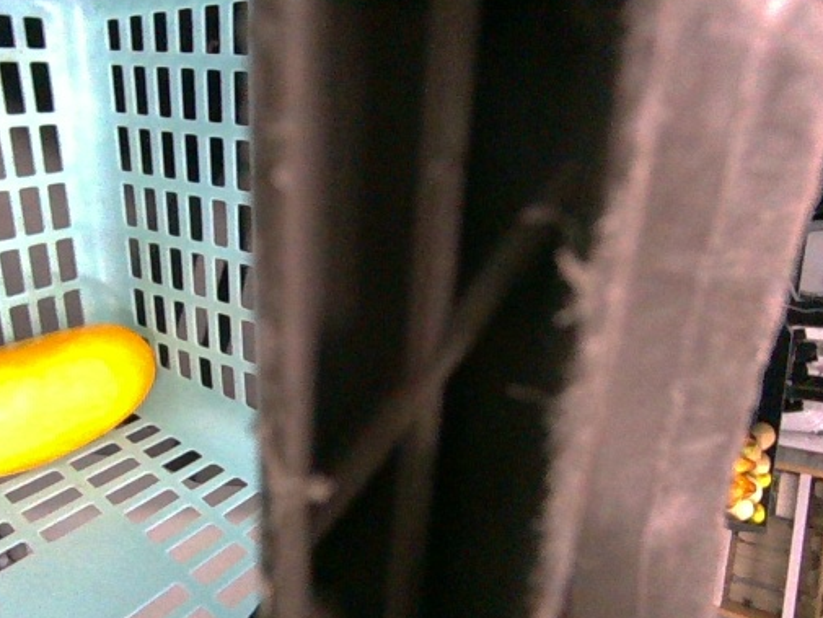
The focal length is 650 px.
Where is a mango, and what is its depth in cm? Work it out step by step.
Pixel: (28, 400)
Opposite edges: (9, 344), (48, 461)
Span in pixels = sqrt((48 - 9)**2 + (461 - 344)**2) = 123 px
Actual span ~ 5.8 cm
Distance = focal length * actual span / span in pixels = 650 * 5.8 / 123 = 30.7 cm
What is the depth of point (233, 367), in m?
0.321
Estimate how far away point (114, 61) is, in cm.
30.7
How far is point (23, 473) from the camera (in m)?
0.307
